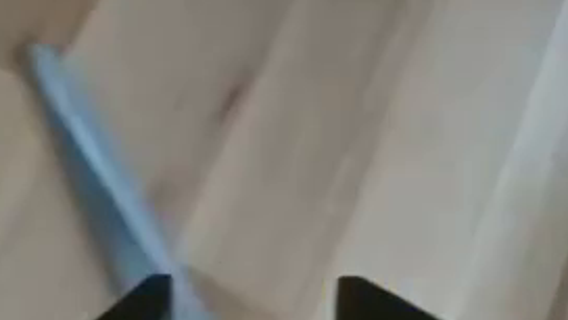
Between point (366, 24) and point (28, 136), the one lying at greater depth is point (366, 24).
In camera coordinates, point (466, 214) has a depth of twenty-one centimetres.
Point (86, 61) lies at roughly fourteen centimetres from the camera.
In camera coordinates, point (195, 218) has a depth of sixteen centimetres.
The distance between the camera and point (105, 111) comes out to fifteen centimetres.
